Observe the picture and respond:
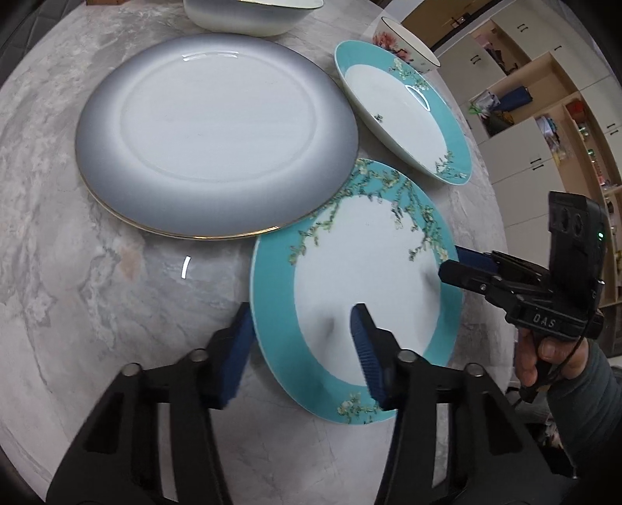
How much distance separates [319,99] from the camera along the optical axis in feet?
0.562

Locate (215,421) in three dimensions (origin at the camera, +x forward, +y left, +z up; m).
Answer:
(0.104, 0.050, -0.098)

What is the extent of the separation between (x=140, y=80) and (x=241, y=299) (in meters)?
0.183

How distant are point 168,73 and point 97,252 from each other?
0.148 metres

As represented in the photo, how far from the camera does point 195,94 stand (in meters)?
0.139

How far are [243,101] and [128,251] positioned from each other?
0.130m

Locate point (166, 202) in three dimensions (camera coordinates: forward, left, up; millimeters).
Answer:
(108, 71, 24)

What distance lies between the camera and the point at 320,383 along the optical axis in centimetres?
12.3

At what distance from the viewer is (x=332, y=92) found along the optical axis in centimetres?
17.4

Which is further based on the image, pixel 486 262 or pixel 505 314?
pixel 505 314

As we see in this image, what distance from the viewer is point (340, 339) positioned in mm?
139

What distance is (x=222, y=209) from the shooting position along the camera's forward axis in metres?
0.119

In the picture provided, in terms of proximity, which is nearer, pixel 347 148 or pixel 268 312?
pixel 268 312

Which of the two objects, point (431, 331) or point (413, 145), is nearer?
point (431, 331)

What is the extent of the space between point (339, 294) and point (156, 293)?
0.107 metres

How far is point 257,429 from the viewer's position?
0.112m

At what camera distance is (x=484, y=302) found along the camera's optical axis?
239mm

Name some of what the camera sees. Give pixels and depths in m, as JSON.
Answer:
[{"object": "marble table", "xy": [116, 291], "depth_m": 0.099}, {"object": "grey plate", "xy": [218, 136], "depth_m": 0.139}, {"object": "teal dish", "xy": [408, 113], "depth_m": 0.242}, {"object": "small teal plate", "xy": [373, 295], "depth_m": 0.158}]
